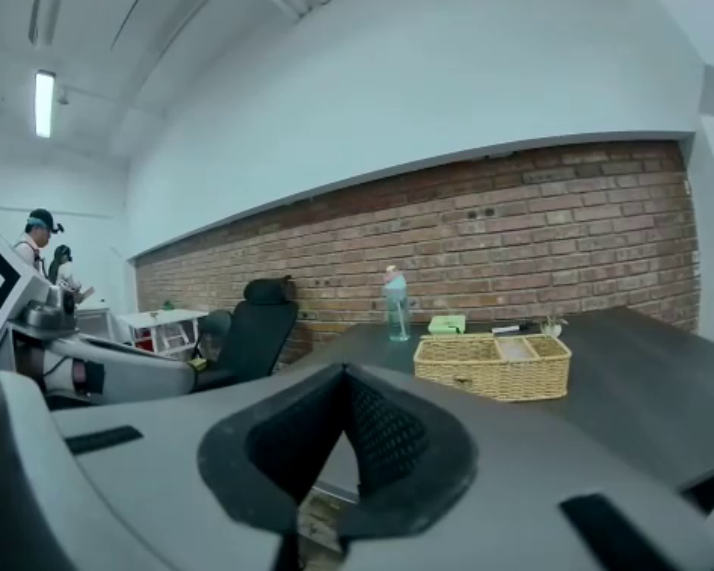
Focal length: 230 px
Of the surface at x=311, y=216 and the basket @ x=491, y=366, the more remote from the camera is the surface at x=311, y=216.
The z-distance from the camera to the surface at x=335, y=284 is 1.2m.
Taking depth into account, the surface at x=335, y=284 and the basket @ x=491, y=366 are 0.9m apart.
The z-distance from the camera to the surface at x=215, y=108 is 1.3m.
The segment joining the surface at x=302, y=246 and the surface at x=299, y=328 has a length of 0.5m.
The range from the camera to the surface at x=302, y=246 is 1.2m.
